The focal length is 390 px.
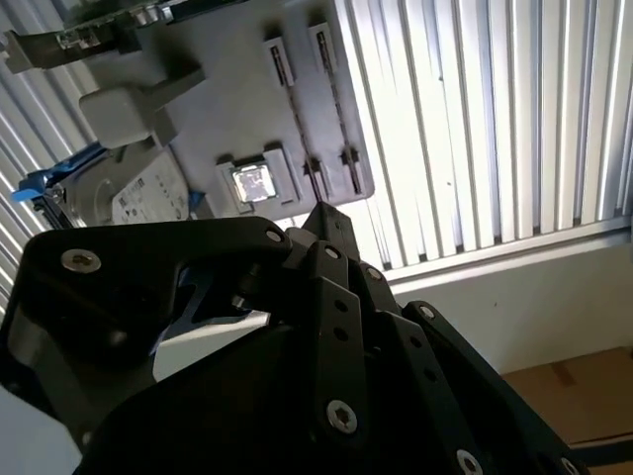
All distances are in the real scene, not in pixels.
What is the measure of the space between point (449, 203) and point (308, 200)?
0.142 metres

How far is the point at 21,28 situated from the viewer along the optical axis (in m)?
0.312

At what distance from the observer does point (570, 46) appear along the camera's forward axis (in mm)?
314

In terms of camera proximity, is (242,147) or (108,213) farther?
(242,147)

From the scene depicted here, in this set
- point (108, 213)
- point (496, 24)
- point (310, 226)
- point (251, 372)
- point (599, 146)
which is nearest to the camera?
point (251, 372)

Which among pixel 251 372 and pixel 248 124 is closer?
pixel 251 372

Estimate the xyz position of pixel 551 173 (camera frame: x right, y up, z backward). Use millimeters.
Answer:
(226, 61, -372)

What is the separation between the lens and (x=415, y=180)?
0.378m

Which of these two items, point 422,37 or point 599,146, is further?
point 599,146

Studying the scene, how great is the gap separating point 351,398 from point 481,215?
0.371 m

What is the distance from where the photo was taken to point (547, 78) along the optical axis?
328 mm

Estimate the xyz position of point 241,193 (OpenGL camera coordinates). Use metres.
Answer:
(-0.069, 0.041, -0.367)

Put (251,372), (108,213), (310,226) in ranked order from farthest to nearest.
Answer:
1. (108,213)
2. (310,226)
3. (251,372)

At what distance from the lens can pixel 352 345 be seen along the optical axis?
8.0 centimetres

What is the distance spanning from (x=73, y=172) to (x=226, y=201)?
0.521 feet

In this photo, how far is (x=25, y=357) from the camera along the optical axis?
0.071m

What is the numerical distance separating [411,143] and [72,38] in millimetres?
270

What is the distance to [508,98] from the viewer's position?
337 millimetres

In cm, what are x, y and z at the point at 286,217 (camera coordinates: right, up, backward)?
(-2.9, 2.0, -39.1)

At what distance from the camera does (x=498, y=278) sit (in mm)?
457

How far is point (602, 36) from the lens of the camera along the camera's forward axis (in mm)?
310

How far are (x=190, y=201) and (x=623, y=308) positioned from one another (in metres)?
0.519

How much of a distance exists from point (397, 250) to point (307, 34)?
0.229 meters
